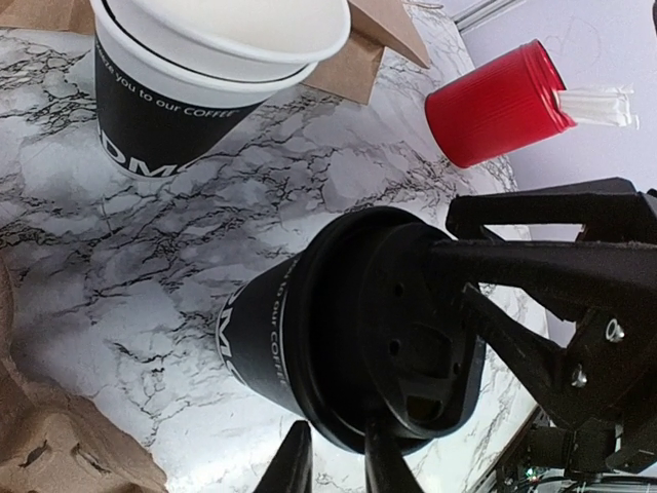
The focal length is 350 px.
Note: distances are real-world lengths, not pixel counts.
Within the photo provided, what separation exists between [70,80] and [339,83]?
20.8 cm

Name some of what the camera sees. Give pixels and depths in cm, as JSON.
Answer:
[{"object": "cup", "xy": [257, 330], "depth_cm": 12.0}]

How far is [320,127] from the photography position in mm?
261

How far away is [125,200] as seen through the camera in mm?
161

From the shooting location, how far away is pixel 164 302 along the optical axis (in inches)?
6.54

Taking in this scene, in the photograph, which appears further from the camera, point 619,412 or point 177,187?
point 177,187

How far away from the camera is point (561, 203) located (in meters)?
0.11

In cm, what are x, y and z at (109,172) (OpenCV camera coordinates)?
(-12.2, -4.4, 15.7)

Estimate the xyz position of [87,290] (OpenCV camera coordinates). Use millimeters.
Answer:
(-123, 18, 141)

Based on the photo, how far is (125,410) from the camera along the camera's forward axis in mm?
140

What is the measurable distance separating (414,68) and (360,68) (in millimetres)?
154

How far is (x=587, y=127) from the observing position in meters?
0.47

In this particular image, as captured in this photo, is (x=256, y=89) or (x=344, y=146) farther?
(x=344, y=146)

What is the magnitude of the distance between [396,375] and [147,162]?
5.49 inches

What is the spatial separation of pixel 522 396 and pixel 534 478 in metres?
0.14

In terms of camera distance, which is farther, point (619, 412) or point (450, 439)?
point (450, 439)

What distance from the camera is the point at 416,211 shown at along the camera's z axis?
31.8 cm

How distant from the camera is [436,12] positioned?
1.668 ft
